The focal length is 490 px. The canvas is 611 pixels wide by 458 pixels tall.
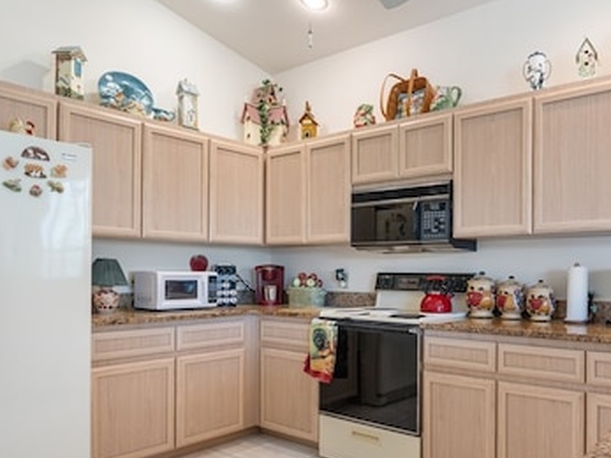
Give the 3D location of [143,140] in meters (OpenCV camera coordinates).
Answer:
(-0.99, -0.55, 3.46)

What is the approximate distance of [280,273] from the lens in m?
4.19

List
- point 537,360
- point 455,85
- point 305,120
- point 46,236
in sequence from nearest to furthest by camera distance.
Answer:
point 537,360 → point 46,236 → point 455,85 → point 305,120

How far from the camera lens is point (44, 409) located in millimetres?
2460

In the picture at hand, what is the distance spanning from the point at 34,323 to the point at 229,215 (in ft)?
5.31

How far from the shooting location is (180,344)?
319 centimetres

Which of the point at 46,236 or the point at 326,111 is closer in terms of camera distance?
the point at 46,236

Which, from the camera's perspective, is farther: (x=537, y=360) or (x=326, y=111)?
(x=326, y=111)

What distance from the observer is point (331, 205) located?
11.6 feet

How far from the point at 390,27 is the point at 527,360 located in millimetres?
2535

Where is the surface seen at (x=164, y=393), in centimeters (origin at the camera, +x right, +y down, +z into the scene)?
(-82, 101, 310)

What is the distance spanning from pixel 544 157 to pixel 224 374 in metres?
2.43

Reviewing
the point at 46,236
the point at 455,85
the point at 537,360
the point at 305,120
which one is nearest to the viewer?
the point at 537,360

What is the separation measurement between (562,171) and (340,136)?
5.20ft

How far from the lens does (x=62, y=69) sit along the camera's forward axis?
3.36 metres

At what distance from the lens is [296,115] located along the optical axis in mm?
4328

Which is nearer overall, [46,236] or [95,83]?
[46,236]

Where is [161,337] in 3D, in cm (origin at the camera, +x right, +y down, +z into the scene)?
(-84, 67, 313)

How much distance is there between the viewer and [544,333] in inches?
82.1

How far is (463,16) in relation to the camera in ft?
10.6

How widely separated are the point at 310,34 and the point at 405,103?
39.4 inches

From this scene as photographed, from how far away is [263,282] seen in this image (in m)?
4.15

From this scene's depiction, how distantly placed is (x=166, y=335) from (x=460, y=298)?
6.08 ft
